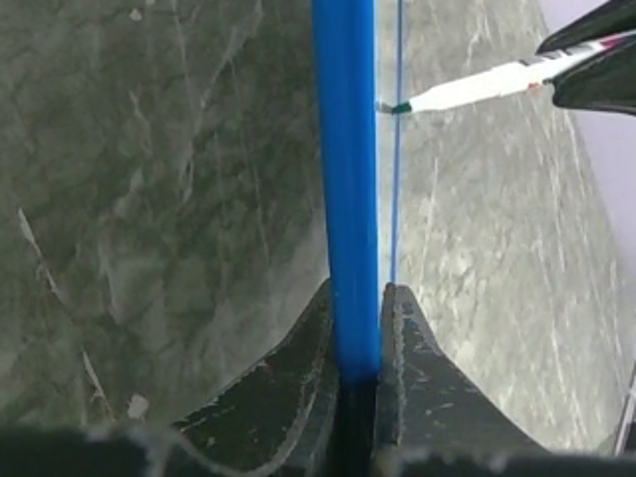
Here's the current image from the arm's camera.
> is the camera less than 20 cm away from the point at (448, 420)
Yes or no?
Yes.
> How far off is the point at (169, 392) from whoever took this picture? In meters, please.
0.230 m.
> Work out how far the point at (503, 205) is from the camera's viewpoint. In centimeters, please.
48.7 cm.
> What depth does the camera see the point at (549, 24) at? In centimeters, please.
72.9 cm.
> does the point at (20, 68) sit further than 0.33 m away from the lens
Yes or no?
No.
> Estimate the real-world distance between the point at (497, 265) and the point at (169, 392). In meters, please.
0.275 m.
